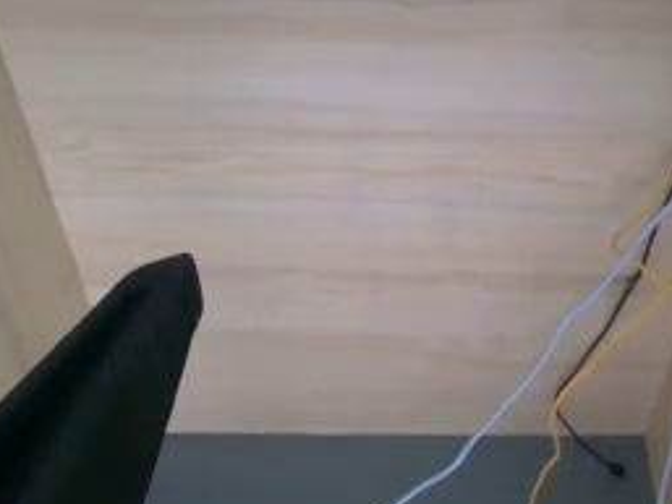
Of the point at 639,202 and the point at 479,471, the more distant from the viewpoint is the point at 479,471.
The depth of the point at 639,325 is 109 cm.
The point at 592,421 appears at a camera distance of 123 cm.
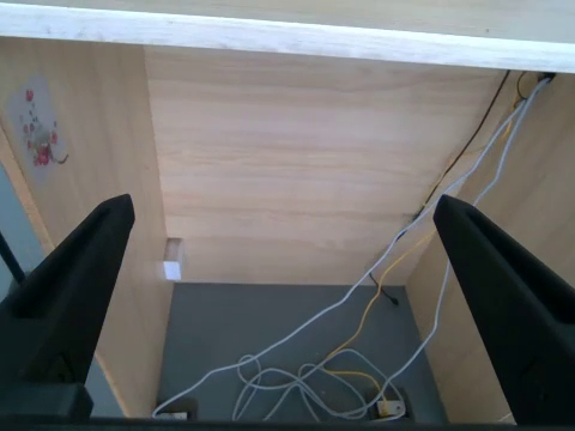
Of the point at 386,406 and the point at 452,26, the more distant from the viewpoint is the point at 386,406.
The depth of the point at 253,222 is 107 cm.
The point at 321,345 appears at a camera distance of 117 cm.
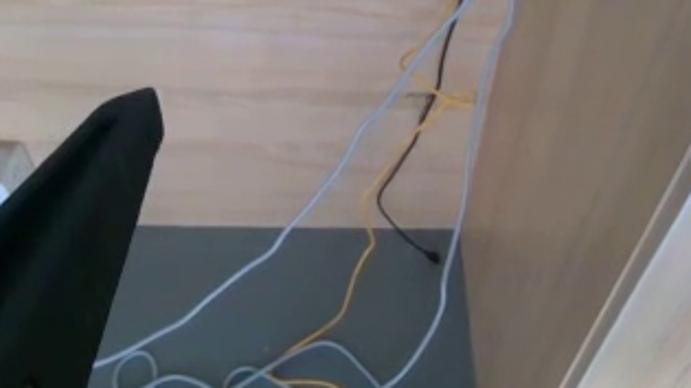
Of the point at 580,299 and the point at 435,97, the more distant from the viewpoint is the point at 435,97.
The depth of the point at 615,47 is 58 cm.
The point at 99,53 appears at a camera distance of 105 cm.
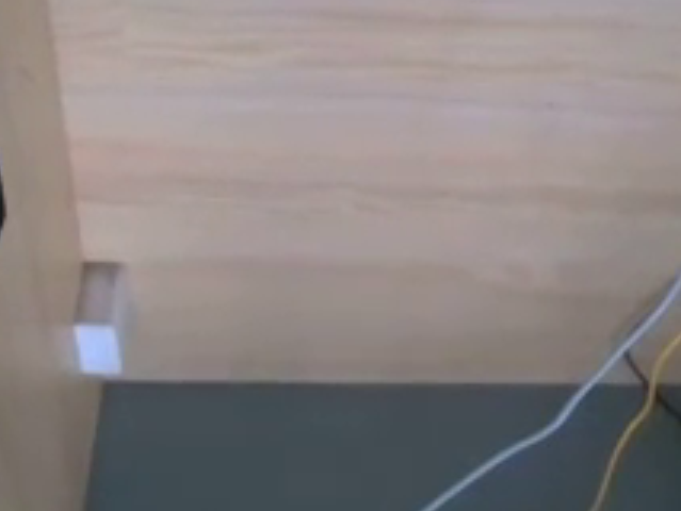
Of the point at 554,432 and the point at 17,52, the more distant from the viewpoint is the point at 554,432.
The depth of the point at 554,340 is 125 cm.
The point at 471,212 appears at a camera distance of 108 cm.
